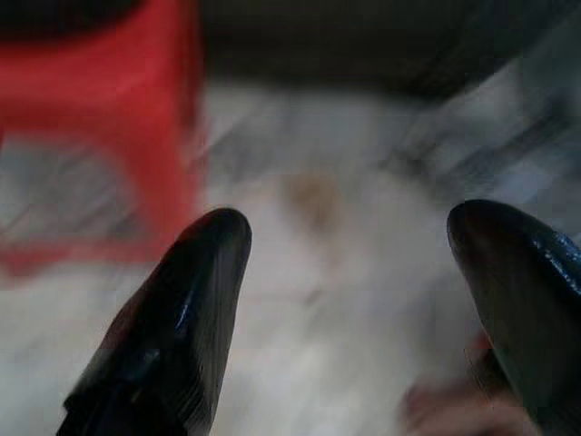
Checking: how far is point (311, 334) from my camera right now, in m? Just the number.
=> 0.667
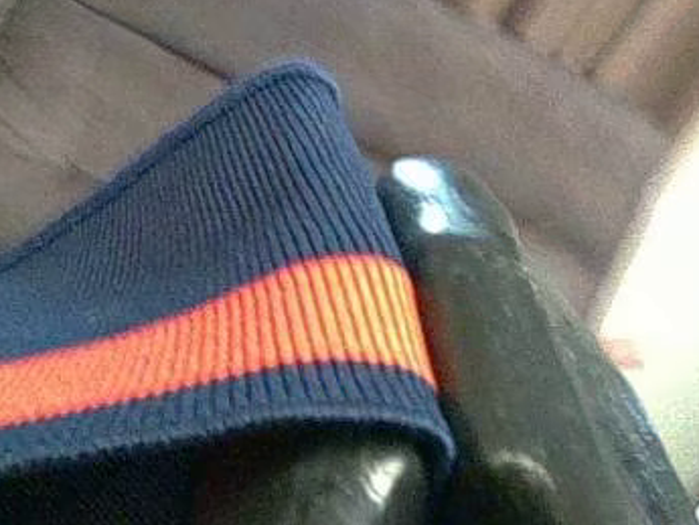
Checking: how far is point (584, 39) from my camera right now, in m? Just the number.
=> 1.266
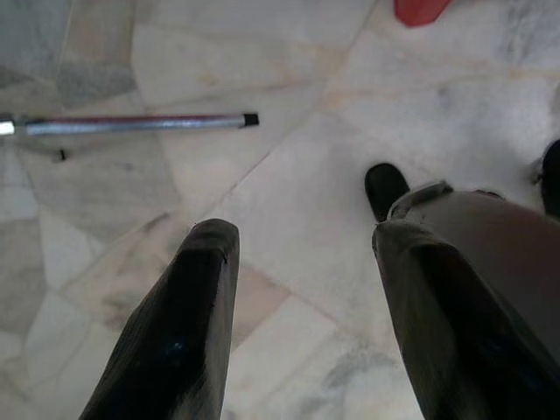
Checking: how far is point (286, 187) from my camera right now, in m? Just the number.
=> 0.643
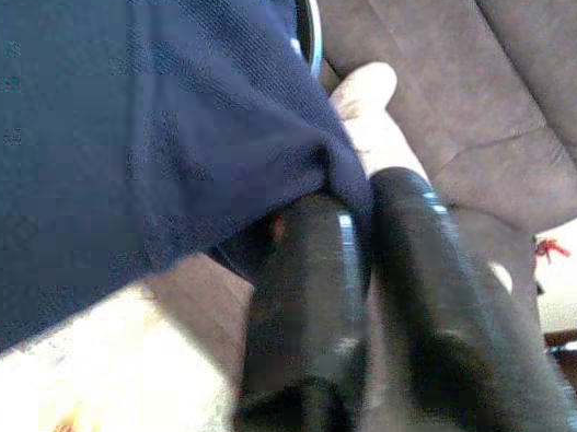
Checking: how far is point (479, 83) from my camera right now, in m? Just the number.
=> 0.865
